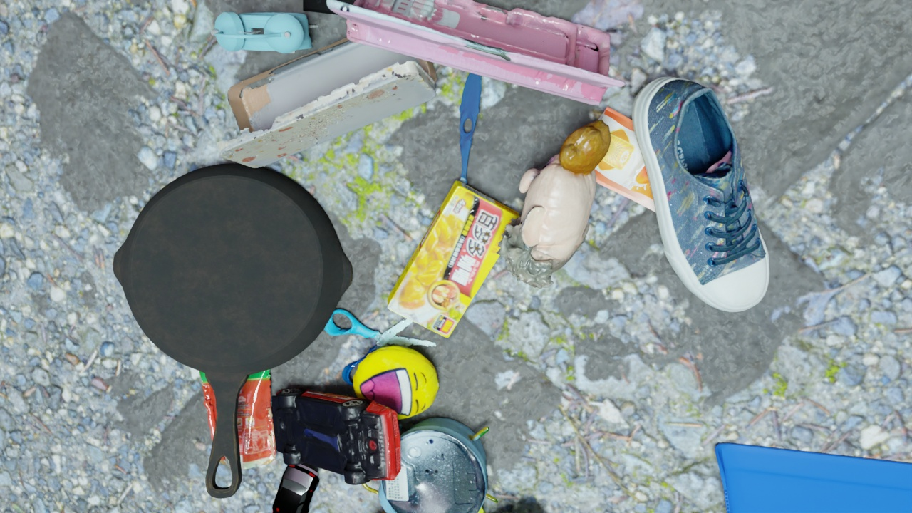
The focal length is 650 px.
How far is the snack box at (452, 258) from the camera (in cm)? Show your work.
Edges: (489, 197), (416, 324)
Physical size across the view: about 15.1 cm
Apparent size = sqrt((489 - 416)^2 + (324 - 197)^2) = 146 px
Distance = focal length * physical size / apparent size = 650 * 15.1 / 146 = 67.2 cm
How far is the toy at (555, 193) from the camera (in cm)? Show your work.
Edges: (593, 121), (539, 288)
Physical size across the view: about 16.1 cm
Apparent size = sqrt((593 - 539)^2 + (288 - 121)^2) = 176 px
Distance = focal length * physical size / apparent size = 650 * 16.1 / 176 = 59.5 cm
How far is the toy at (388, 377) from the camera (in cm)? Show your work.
Edges: (350, 382), (438, 382)
Physical size across the view: about 9.5 cm
Apparent size = 438 - 350 = 88 px
Distance = focal length * physical size / apparent size = 650 * 9.5 / 88 = 70.2 cm
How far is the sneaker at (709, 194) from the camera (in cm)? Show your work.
Edges: (666, 77), (732, 311)
Physical size across the view: about 21.8 cm
Apparent size = sqrt((732 - 666)^2 + (311 - 77)^2) = 243 px
Distance = focal length * physical size / apparent size = 650 * 21.8 / 243 = 58.3 cm
